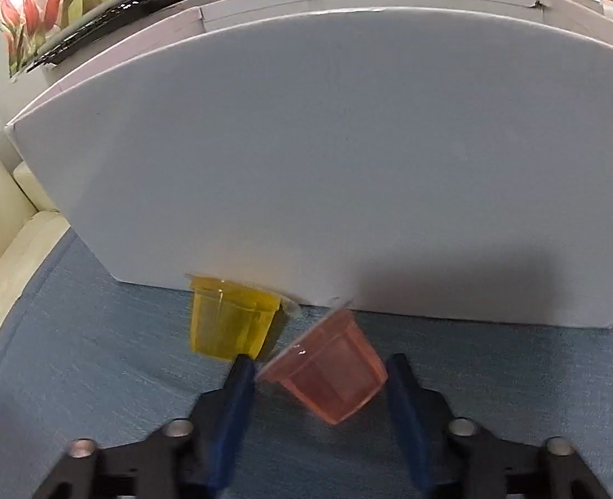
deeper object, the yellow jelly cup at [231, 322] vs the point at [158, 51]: The yellow jelly cup at [231, 322].
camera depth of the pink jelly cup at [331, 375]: 10.6 cm.
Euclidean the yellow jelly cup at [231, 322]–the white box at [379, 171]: 8.5 cm.
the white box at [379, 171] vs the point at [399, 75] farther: The white box at [379, 171].
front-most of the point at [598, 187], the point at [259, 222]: The point at [598, 187].
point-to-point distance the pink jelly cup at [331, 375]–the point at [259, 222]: 5.6 cm.
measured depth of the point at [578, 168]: 6.5 cm.
